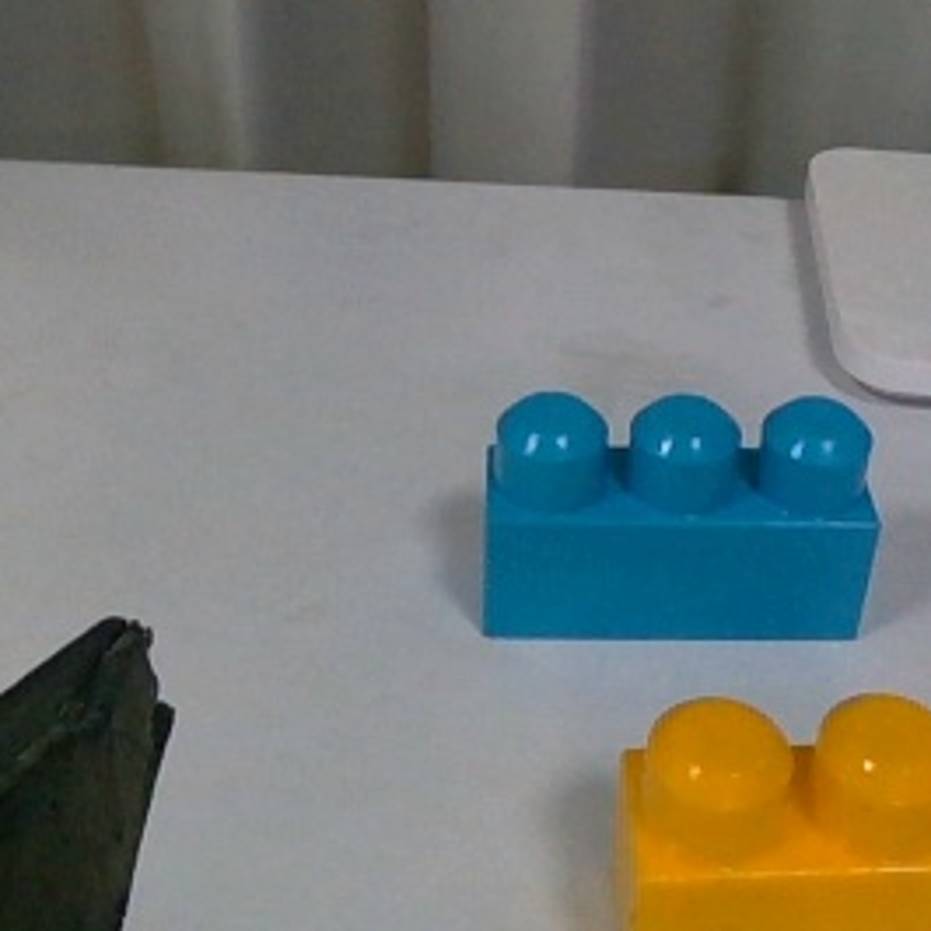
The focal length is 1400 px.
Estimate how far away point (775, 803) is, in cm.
24.4
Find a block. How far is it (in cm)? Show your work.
Position in the image: (680, 533)
Opposite edges: (488, 516), (876, 516)
Apparent span = 876 - 488 = 388 px
Physical span ~ 9.3 cm
Distance from the camera = focal length * physical span / apparent span = 1400 * 9.3 / 388 = 33.6 cm
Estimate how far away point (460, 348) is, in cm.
46.1
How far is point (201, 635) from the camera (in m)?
0.343
